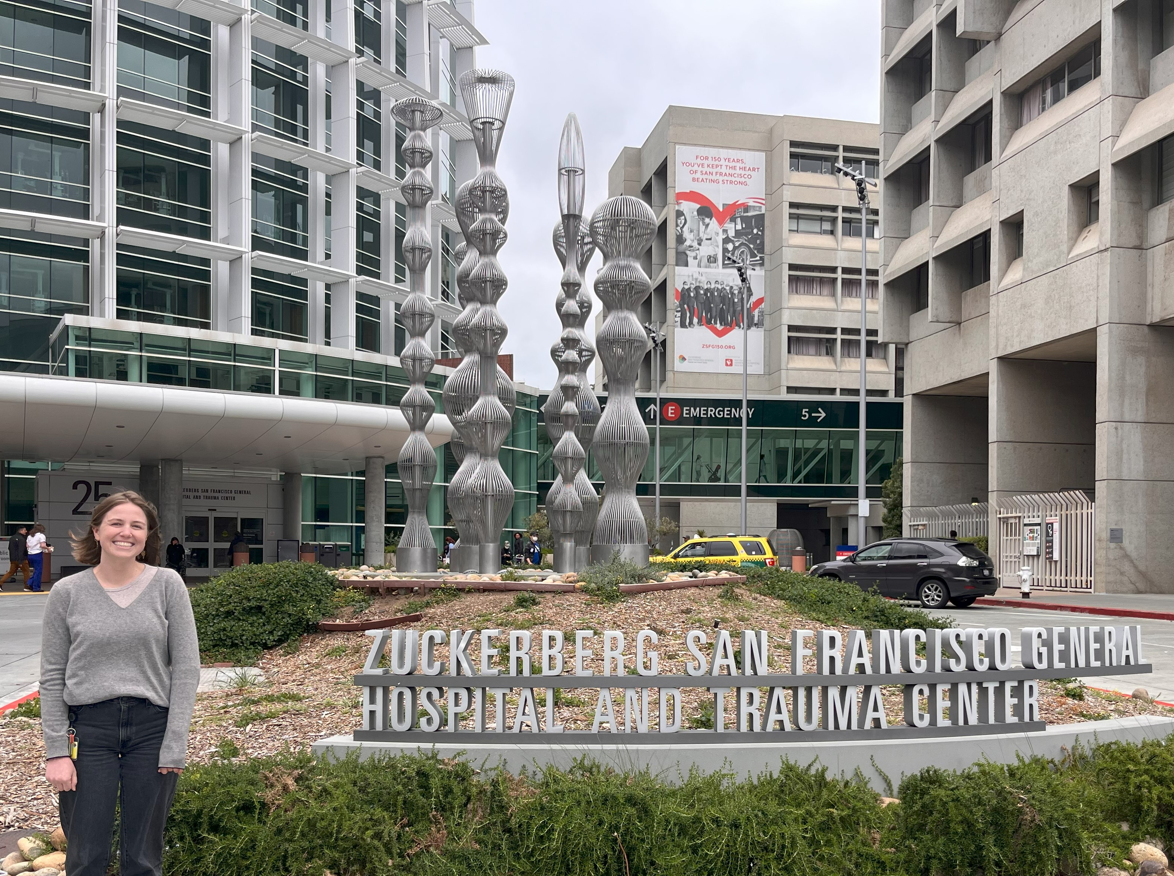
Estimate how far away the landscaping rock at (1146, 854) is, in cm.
569.5
